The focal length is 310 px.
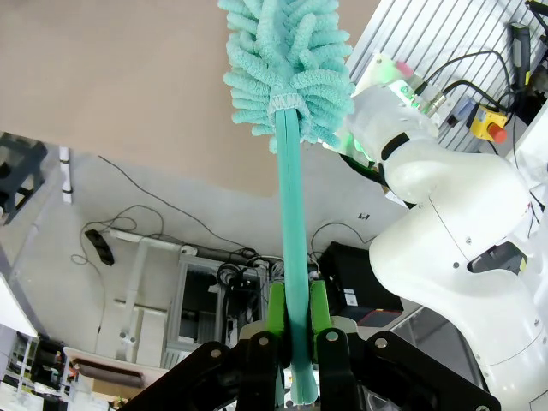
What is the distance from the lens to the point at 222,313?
180.0cm

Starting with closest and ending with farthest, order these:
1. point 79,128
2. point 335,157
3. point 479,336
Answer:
1. point 479,336
2. point 79,128
3. point 335,157

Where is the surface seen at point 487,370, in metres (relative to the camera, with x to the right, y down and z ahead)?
(0.291, 0.221, 0.320)

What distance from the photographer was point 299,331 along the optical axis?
0.401 ft

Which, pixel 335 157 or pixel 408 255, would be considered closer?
pixel 408 255

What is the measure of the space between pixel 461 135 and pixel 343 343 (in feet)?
2.493

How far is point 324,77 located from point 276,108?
0.025 meters

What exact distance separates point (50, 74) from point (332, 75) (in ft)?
1.610

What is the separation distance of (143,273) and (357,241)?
154.8 centimetres

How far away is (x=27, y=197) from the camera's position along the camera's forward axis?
1411mm

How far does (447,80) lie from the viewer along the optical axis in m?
0.566

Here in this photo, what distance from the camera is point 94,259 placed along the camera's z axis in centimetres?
203.3

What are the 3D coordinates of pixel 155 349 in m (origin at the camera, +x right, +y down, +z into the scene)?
(-1.346, 1.525, 3.006)

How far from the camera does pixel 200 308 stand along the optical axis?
6.051ft

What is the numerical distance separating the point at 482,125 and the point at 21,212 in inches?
99.67

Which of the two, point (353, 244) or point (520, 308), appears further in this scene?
point (353, 244)

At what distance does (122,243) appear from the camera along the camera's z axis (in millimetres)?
1916

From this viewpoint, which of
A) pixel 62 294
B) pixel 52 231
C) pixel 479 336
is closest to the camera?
pixel 479 336

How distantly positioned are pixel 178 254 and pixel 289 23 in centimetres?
201.2

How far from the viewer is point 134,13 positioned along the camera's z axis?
0.338 meters

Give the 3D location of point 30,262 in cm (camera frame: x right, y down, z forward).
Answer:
(-212.3, 44.1, 203.8)

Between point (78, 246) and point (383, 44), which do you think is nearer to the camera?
point (383, 44)

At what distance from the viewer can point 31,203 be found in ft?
5.308
